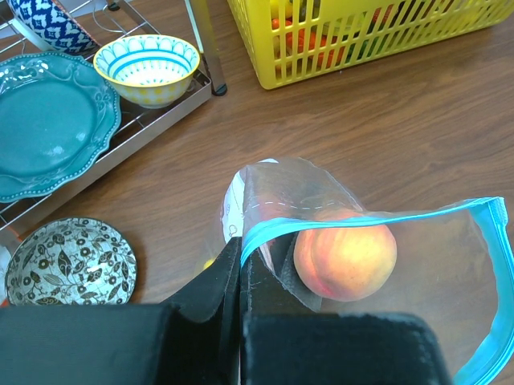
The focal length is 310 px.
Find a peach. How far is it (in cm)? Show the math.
Pixel: (343, 264)
Endpoints: (296, 266), (395, 261)
Size in pixels = sqrt((395 - 296)**2 + (266 - 261)**2) = 99 px
Real size ~ 7.5 cm
Depth = focal length * real size / size in pixels = 310 * 7.5 / 99 = 23.5 cm
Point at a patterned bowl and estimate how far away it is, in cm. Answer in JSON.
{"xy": [150, 68], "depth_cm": 41.6}
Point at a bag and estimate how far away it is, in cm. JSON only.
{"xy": [450, 277], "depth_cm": 35.0}
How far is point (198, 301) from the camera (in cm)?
8.0
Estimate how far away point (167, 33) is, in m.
0.49
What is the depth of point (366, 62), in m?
0.46
